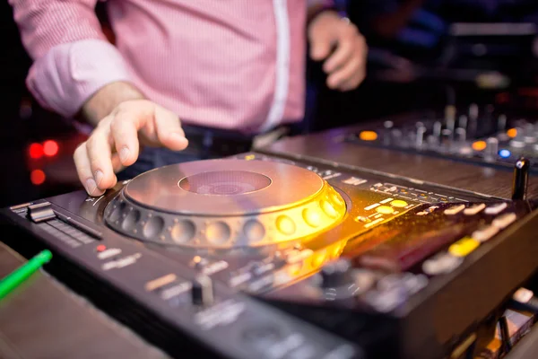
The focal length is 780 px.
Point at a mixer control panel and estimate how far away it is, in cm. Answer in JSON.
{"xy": [458, 136], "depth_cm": 102.0}
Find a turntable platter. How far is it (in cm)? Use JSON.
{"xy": [225, 205], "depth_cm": 67.5}
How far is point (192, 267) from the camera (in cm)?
62.6
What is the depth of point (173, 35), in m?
1.094
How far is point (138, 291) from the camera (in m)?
0.593
